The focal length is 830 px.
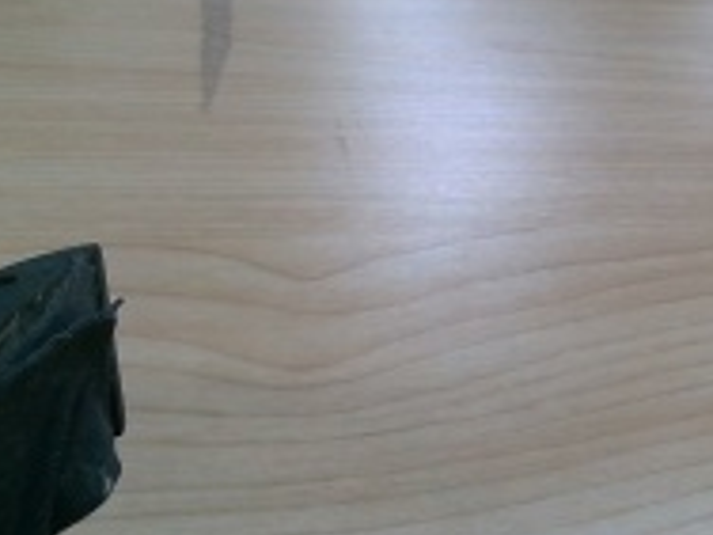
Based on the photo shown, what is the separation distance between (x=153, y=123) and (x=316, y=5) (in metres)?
0.087

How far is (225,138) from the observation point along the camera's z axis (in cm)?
21.8

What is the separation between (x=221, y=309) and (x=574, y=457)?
7.7cm

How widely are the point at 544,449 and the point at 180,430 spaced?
6.7cm

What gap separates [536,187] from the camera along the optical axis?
21.3 centimetres

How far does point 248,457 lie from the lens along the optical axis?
148 mm

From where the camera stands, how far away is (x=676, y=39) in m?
0.287

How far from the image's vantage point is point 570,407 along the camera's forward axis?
16.0 cm

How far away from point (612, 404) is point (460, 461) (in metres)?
0.035

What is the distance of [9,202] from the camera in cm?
19.4

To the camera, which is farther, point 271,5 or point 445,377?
point 271,5

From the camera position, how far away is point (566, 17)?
0.292 metres

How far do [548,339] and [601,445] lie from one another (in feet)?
0.091

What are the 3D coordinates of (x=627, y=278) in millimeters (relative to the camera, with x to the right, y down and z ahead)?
(64, 3, 190)

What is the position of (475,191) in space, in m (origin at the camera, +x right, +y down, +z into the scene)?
(0.031, -0.019, 0.210)

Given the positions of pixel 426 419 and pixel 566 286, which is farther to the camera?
pixel 566 286

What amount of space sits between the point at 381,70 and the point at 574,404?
13.0cm

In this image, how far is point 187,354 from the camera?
0.164m

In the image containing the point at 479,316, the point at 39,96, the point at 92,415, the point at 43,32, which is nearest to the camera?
the point at 92,415

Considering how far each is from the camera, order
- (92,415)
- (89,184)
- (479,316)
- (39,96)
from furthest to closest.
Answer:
1. (39,96)
2. (89,184)
3. (479,316)
4. (92,415)

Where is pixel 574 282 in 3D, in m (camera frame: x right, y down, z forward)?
(0.051, 0.004, 0.187)

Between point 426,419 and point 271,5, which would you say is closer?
point 426,419

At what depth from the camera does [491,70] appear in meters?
0.257
